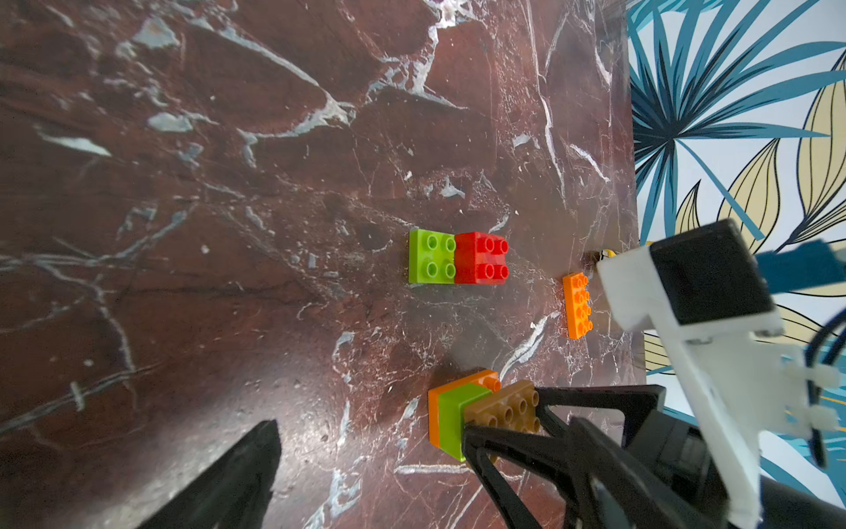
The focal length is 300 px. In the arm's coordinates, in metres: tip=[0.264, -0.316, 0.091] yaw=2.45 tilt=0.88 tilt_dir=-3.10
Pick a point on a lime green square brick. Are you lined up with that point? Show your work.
Lime green square brick: pixel (430, 245)
Going straight down, the gripper lands at: (322, 378)
Error right in the image: about 0.065 m
Error up in the image: about 0.068 m
Image right, in the arm's axes = (cos(yaw), sin(yaw)) = (cos(2.45), sin(2.45)) = (-0.770, 0.638)
Image up, in the arm's axes = (-sin(yaw), cos(yaw)) = (-0.638, -0.770)
Move = error right * image right + error up * image up = 0.065 * (-0.770, 0.638) + 0.068 * (-0.638, -0.770) = (-0.093, -0.011) m
Target = tip + move = (0.264, -0.316) + (-0.093, -0.011) = (0.171, -0.327) m
Length of the move = sqrt((-0.093)^2 + (-0.011)^2) = 0.094 m
Lined up (within 0.02 m)? 0.094 >= 0.02, so no
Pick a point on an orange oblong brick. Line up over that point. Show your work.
Orange oblong brick: pixel (577, 296)
Going straight down, the gripper lands at: (322, 378)
Error right in the image: about 0.277 m
Error up in the image: about 0.033 m
Image right, in the arm's axes = (cos(yaw), sin(yaw)) = (cos(2.45), sin(2.45)) = (-0.770, 0.638)
Image up, in the arm's axes = (-sin(yaw), cos(yaw)) = (-0.638, -0.770)
Move = error right * image right + error up * image up = 0.277 * (-0.770, 0.638) + 0.033 * (-0.638, -0.770) = (-0.234, 0.151) m
Target = tip + move = (0.264, -0.316) + (-0.234, 0.151) = (0.030, -0.165) m
Length of the move = sqrt((-0.234)^2 + 0.151^2) = 0.278 m
Lined up before moving (within 0.02 m)? 0.278 >= 0.02, so no
